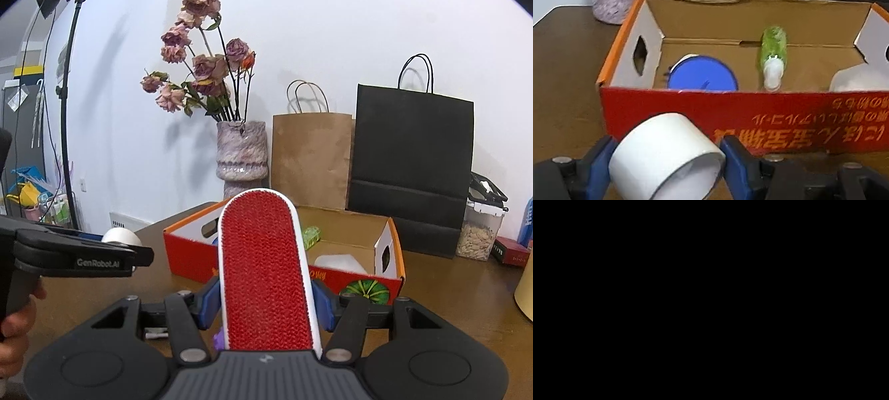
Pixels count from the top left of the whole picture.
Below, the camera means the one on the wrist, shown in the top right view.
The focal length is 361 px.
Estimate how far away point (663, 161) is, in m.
0.12
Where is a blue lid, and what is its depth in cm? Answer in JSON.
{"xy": [702, 73], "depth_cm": 34.0}
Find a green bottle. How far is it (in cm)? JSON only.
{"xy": [773, 47], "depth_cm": 41.7}
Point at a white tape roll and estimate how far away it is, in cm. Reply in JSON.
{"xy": [665, 166], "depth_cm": 12.0}
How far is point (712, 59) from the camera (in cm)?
34.9
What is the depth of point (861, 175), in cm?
8.8
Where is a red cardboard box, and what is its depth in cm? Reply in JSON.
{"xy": [748, 120], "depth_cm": 26.9}
